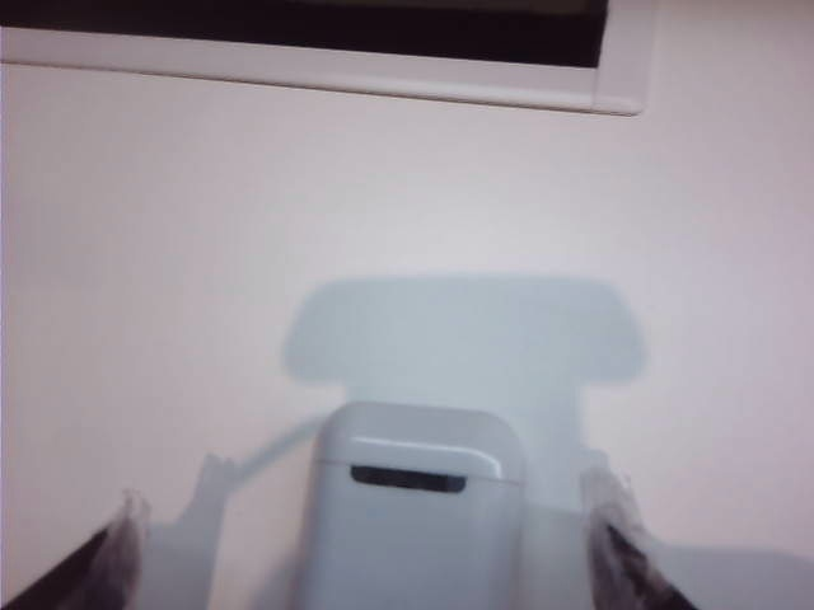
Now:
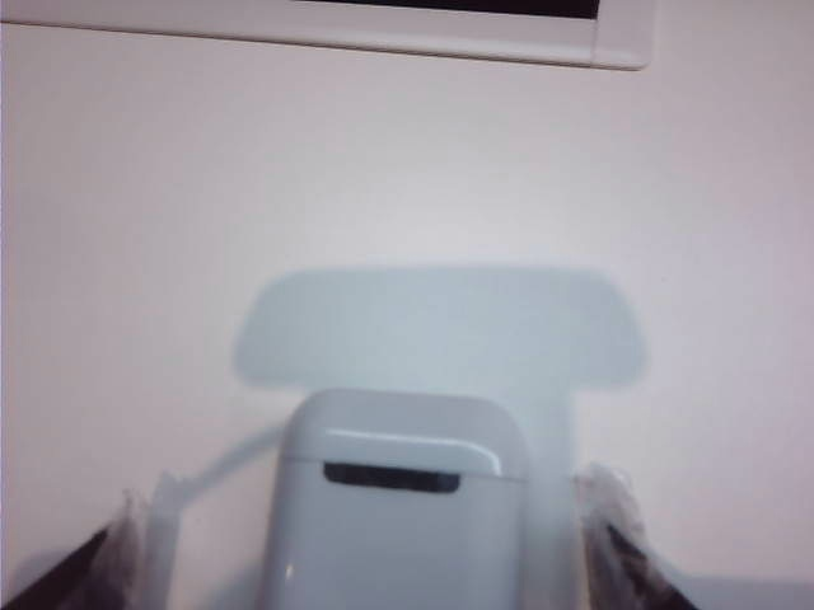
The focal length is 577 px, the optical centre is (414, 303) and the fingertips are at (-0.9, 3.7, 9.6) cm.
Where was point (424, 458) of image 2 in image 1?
[435, 462]
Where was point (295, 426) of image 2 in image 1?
[327, 434]
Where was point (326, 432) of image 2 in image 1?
[353, 439]
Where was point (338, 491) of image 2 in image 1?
[363, 490]
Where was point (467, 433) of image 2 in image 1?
[472, 442]
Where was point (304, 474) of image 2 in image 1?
[334, 475]
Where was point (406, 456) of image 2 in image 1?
[420, 461]
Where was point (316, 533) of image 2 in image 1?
[344, 526]
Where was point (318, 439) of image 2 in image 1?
[346, 445]
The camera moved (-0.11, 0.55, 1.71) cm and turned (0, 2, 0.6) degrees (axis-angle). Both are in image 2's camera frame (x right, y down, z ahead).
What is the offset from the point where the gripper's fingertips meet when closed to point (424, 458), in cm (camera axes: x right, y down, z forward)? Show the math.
In image 1: (435, 462)
Lens distortion: small
Corrected for the turn = (435, 462) rotated by (0, -2, -0.6) degrees = (417, 462)
Shift in x = 417 - 424 = -7 px, too small to triangulate
Estimated depth: about 9.4 cm
Right of the camera = (x - centre x) * depth / focal length = (424 - 414) * 9.4 / 577 = 0.2 cm
Down from the camera = (y - centre y) * depth / focal length = (458 - 303) * 9.4 / 577 = 2.5 cm
From the fingertips = (right, down, depth) - fingertips = (0.2, 2.5, 9.4) - (-0.9, 3.7, 9.6) = (1.1, -1.2, -0.2) cm
Between the fingers? maybe
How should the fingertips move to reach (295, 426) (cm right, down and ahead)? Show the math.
In image 1: (327, 434)
Lens distortion: small, but the parallax is too slight for a reliable depth
Estimated depth: about 10.1 cm
Right of the camera = (x - centre x) * depth / focal length = (295 - 414) * 10.1 / 577 = -2.1 cm
Down from the camera = (y - centre y) * depth / focal length = (426 - 303) * 10.1 / 577 = 2.2 cm
From the fingertips = (right, down, depth) - fingertips = (-2.1, 2.2, 10.1) - (-0.9, 3.7, 9.6) = (-1.2, -1.5, 0.5) cm
Between the fingers? maybe
